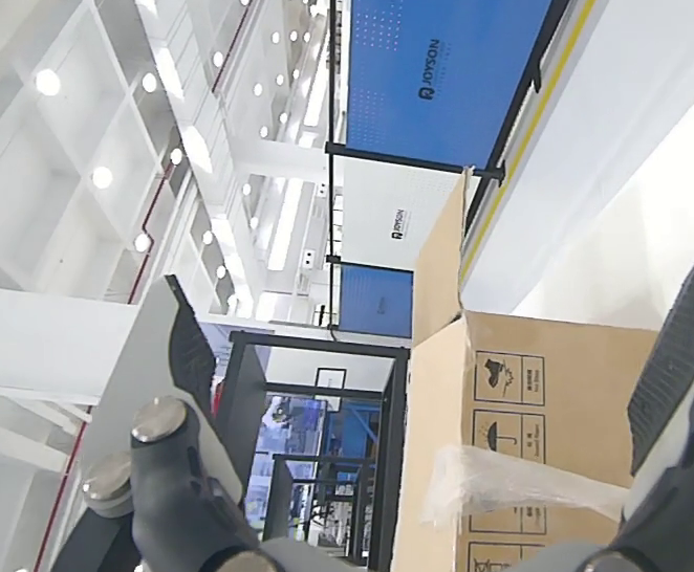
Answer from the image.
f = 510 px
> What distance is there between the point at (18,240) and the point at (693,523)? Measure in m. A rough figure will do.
I get 5.3 m.
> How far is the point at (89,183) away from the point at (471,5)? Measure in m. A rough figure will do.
They're about 4.2 m apart.
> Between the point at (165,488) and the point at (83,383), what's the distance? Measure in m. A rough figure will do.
Roughly 3.8 m.
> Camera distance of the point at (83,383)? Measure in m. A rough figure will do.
Depth: 3.5 m.
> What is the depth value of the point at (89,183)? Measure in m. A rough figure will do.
About 5.1 m from the camera.
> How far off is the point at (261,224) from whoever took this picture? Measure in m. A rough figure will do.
The point at (261,224) sits about 6.4 m away.
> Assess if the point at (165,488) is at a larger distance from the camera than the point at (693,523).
Yes.
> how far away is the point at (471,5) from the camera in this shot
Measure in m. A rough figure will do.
I'd say 2.1 m.
